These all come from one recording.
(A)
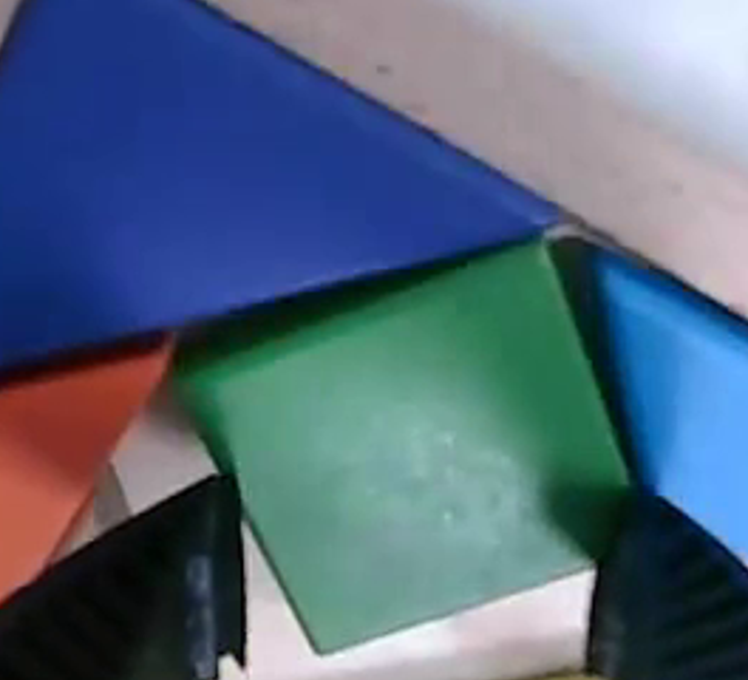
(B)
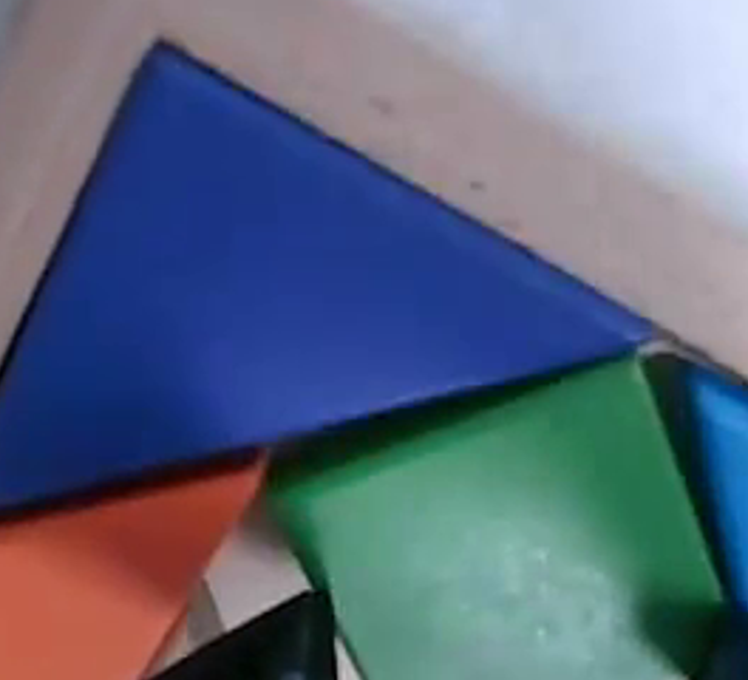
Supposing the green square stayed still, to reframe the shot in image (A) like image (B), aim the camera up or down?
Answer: up
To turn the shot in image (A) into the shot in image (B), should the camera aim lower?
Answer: no
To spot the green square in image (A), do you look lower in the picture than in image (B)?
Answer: no
